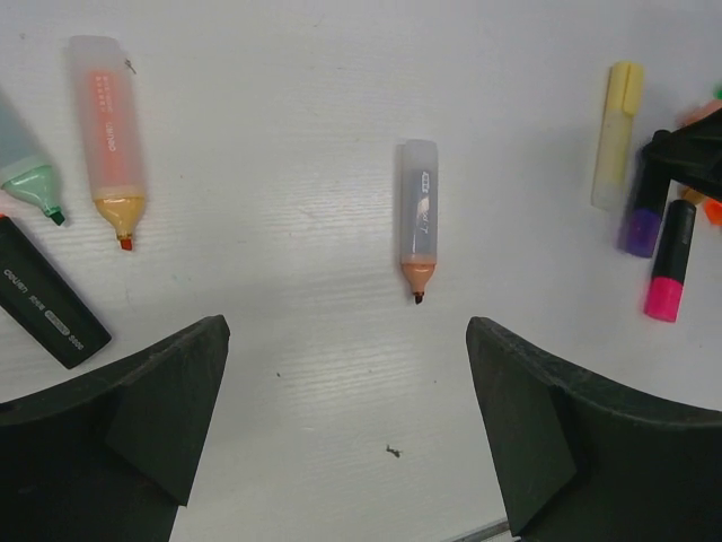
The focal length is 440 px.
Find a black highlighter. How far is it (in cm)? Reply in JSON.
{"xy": [36, 296], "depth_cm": 19.9}
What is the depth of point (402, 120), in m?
0.283
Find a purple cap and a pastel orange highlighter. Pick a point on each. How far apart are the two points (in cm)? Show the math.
Purple cap: at (643, 226), depth ≈ 34.0 cm
Pastel orange highlighter: at (102, 73), depth ≈ 21.1 cm
Gap across the image ≈ 34.9 cm
Depth gap = 34.0 − 21.1 = 12.9 cm
Straight-line distance = √(gap across the image² + depth gap²) = √(34.9² + 12.9²) = 37.2 cm
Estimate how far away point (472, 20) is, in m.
0.302
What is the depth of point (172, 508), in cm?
10.9
